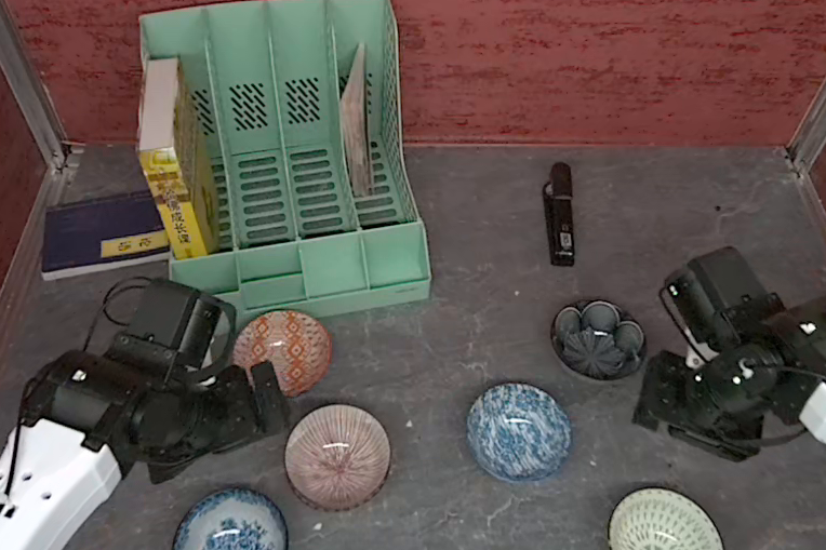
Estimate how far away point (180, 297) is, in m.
0.60
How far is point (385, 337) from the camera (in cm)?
101.9
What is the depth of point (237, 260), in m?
0.99
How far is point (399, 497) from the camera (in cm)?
88.8
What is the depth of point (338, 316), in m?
1.03
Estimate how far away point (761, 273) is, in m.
1.09
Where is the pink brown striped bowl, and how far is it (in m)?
(337, 454), 0.889 m
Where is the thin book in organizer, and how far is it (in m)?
(356, 134), 1.071 m
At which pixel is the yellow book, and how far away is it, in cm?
(161, 169), 86.8 cm
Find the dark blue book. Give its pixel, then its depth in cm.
(121, 230), 109.8 cm
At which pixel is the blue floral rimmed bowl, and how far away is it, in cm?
(230, 544), 84.0 cm
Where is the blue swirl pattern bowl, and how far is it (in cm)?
(517, 432), 92.4 cm
